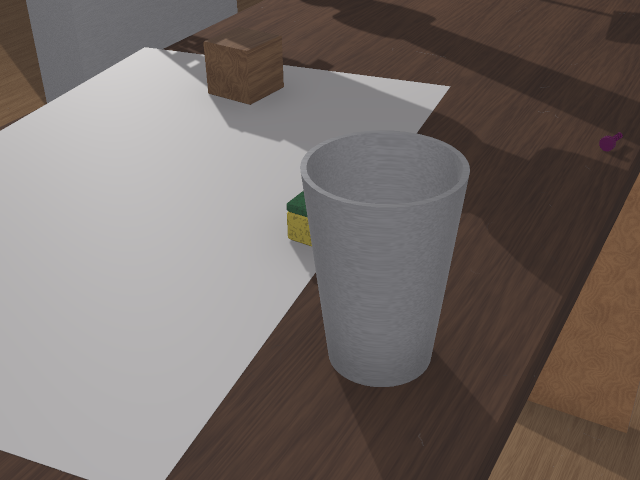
In this photo, of the cube seen at <244, 65> and the spot at <190, 25>, the more distant one is the spot at <190, 25>.
In this photo, of the cup seen at <382, 247> and the spot at <304, 230>, the more distant one is the spot at <304, 230>.
In this photo, of the bolt seen at <609, 142> and the spot at <410, 83>, the more distant one is the spot at <410, 83>.
In this photo, of the spot at <613, 400> and the spot at <357, 299>, the more distant one is the spot at <613, 400>.
